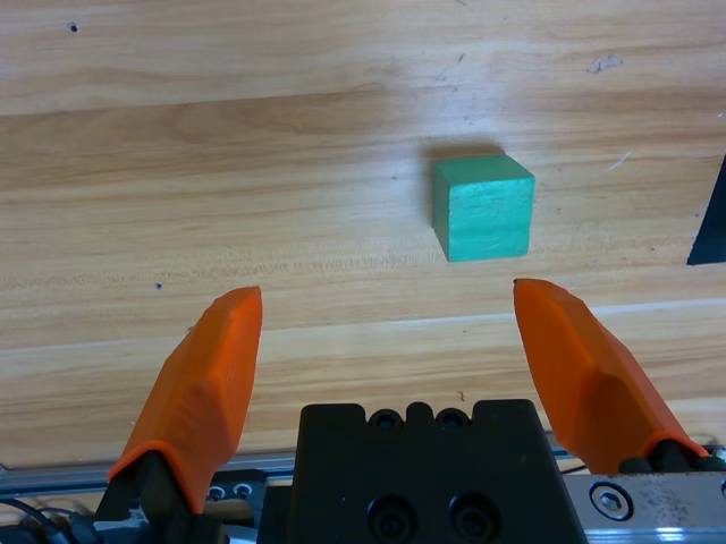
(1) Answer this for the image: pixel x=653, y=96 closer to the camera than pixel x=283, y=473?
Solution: yes
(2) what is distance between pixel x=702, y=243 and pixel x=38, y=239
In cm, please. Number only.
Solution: 39.1
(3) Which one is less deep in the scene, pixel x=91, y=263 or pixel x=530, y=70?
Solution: pixel x=530, y=70
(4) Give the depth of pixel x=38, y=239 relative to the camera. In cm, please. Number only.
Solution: 25.0
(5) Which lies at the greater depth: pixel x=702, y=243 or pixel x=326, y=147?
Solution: pixel x=702, y=243
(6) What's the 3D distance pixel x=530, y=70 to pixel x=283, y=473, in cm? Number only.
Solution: 30.9
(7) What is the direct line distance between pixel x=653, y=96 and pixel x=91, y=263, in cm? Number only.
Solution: 32.0
